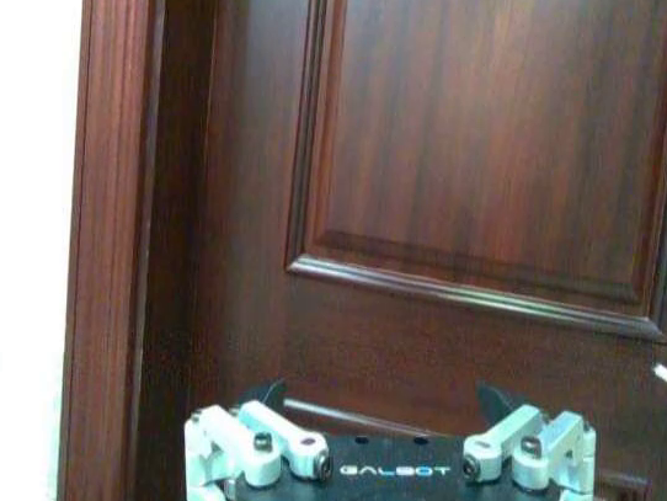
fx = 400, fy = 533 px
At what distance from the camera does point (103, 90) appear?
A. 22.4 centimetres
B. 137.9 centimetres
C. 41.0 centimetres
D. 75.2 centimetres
C.
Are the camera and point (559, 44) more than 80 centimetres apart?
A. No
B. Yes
A.
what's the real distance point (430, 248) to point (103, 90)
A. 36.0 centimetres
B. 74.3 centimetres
A.
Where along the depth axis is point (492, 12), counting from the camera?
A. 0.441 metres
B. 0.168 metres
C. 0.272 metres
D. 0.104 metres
A.
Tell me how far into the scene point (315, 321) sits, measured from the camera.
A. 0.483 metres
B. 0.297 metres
A.
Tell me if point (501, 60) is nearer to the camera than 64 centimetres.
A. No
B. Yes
B.
